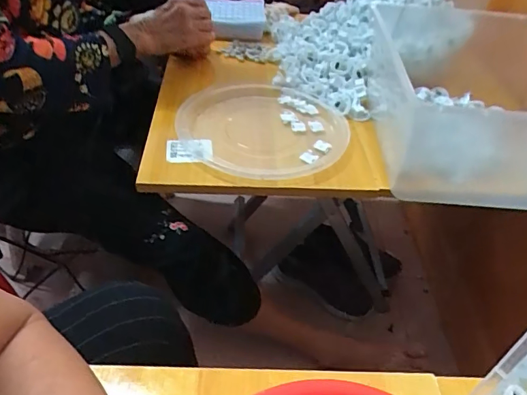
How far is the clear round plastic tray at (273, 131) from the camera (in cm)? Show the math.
Opposite edges: (175, 115), (348, 144)
True size ~ 24.6 cm
Size in pixels = sqrt((348 - 175)**2 + (144 - 115)**2) = 175 px
Focal length ~ 450 px
Distance = focal length * true size / size in pixels = 450 * 24.6 / 175 = 63.3 cm
